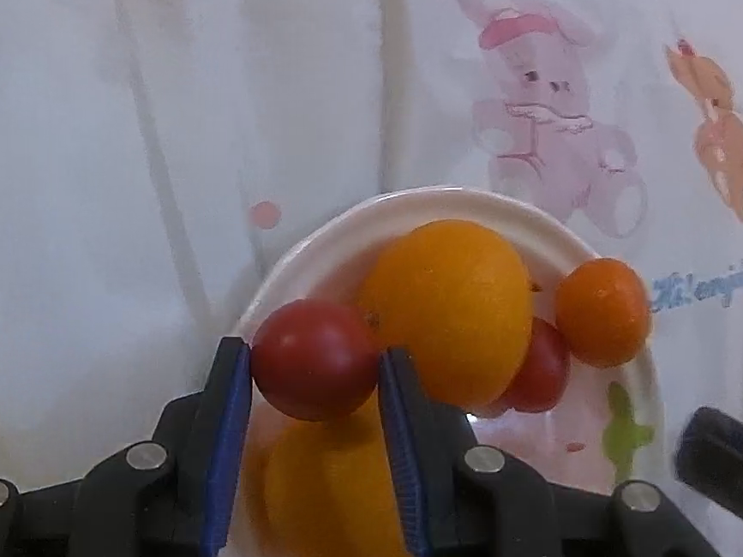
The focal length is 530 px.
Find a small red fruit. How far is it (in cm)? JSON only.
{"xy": [539, 372], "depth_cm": 18.2}
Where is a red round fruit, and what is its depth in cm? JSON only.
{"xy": [314, 368], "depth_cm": 11.2}
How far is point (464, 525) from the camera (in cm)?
6.7
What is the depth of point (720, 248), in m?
0.245
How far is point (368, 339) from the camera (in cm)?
12.1
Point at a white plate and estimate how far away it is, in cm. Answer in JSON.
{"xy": [640, 387], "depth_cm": 19.7}
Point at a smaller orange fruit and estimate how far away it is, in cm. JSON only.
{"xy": [603, 312], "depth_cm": 17.4}
